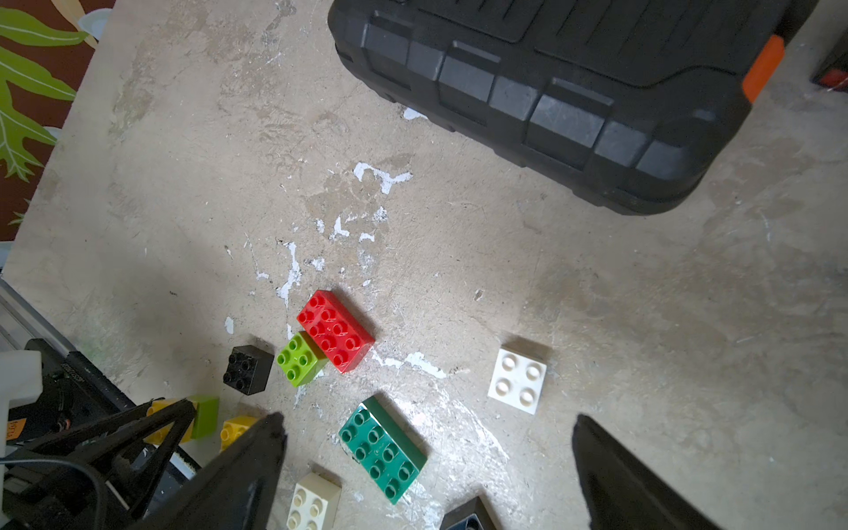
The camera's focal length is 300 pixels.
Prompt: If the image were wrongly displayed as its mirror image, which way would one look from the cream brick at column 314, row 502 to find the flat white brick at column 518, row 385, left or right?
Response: Left.

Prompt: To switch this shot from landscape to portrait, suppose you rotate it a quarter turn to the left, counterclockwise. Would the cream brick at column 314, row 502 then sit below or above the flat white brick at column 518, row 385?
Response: Below.

